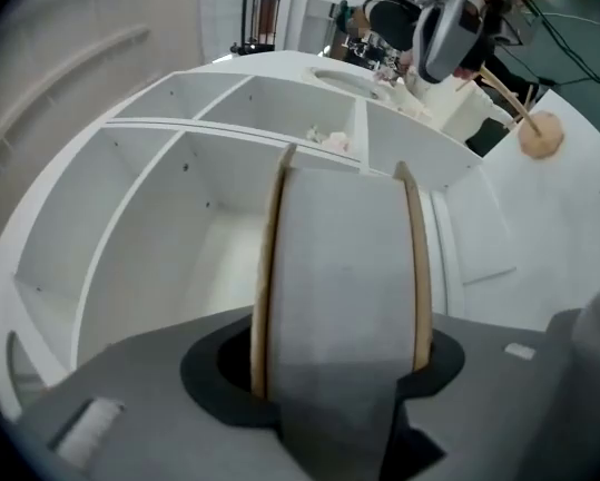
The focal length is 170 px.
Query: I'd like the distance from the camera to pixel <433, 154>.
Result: 42 centimetres
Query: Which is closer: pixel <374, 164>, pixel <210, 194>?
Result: Pixel <210, 194>
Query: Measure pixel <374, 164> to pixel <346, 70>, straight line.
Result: 118 centimetres
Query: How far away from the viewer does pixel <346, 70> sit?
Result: 94 centimetres
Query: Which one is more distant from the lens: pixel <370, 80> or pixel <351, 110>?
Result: Pixel <370, 80>
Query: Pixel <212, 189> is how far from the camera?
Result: 37 centimetres
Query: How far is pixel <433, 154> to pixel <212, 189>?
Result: 68 centimetres
